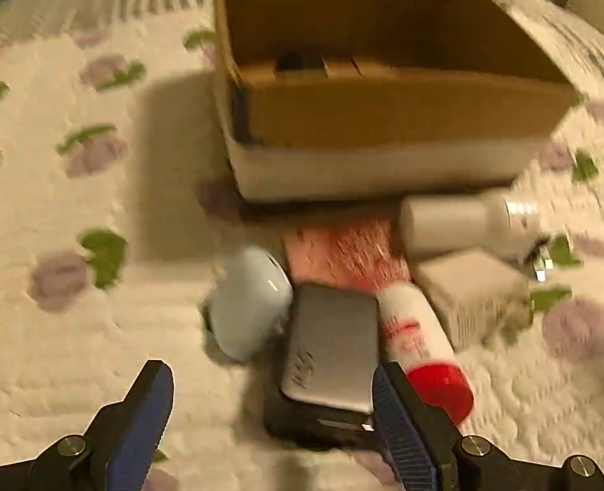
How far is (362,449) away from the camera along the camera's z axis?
0.486 feet

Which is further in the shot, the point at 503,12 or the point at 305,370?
the point at 503,12

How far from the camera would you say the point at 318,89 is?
163mm

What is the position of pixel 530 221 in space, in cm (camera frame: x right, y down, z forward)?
(14.0, -1.6, 21.3)

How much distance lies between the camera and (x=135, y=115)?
28.8 cm

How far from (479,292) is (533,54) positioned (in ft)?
0.61

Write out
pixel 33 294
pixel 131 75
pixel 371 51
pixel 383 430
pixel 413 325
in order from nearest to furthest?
pixel 383 430 → pixel 413 325 → pixel 33 294 → pixel 131 75 → pixel 371 51

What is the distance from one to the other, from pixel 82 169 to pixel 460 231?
0.26m

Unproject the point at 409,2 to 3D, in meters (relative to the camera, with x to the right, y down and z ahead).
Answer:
(0.103, -0.225, 0.306)

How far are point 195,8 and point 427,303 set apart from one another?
0.38 m

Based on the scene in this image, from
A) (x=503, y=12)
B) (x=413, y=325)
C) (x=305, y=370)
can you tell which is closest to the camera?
(x=305, y=370)

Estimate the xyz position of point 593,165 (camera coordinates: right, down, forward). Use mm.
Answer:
(271, -78, 287)

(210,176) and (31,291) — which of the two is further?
(210,176)

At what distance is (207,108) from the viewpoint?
29.6cm

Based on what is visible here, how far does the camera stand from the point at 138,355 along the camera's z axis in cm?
17.9

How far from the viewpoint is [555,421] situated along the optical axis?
140 millimetres

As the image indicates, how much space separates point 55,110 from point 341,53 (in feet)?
0.89

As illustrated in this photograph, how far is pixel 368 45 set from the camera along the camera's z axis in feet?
1.13

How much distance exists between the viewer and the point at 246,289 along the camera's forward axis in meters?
0.18

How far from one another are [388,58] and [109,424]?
0.38 metres

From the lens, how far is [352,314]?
0.17 m

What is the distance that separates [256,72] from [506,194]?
8.95 inches

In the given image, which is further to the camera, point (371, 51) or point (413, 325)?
point (371, 51)
